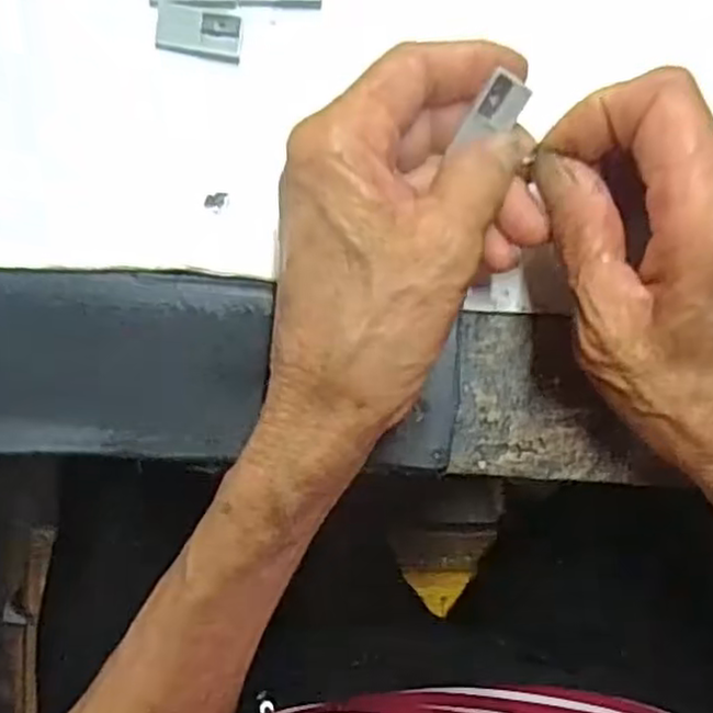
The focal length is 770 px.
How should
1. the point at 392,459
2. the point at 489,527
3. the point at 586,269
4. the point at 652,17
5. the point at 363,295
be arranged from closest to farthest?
the point at 363,295 < the point at 586,269 < the point at 392,459 < the point at 652,17 < the point at 489,527

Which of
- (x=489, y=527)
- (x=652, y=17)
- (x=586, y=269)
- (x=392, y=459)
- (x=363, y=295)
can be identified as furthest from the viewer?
(x=489, y=527)

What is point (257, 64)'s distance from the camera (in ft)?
0.865

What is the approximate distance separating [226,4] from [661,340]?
0.173 metres

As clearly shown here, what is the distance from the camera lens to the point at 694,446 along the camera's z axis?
0.221m

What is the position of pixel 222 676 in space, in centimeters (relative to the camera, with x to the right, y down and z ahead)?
(-4.0, 9.6, 22.2)

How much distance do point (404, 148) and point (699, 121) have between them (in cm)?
7.8

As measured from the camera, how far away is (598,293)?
0.723ft

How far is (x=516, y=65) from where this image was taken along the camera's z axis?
0.239 meters

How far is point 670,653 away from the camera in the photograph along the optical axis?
1.637ft

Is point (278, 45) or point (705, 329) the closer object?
point (705, 329)

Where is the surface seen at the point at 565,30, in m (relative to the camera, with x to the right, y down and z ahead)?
(0.073, -0.113, 0.282)

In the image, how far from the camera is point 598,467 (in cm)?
27.3

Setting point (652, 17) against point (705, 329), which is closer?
point (705, 329)

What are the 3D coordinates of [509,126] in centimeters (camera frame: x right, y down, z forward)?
(4.5, -6.7, 23.5)

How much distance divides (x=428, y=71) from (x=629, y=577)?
41.2 cm

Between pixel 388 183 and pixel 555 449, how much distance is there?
11.7cm

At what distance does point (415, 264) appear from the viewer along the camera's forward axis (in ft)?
0.632

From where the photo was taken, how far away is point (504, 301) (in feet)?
0.873

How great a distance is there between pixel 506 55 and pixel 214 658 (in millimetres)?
196

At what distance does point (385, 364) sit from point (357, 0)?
0.143m

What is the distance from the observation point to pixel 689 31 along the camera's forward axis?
0.937 feet
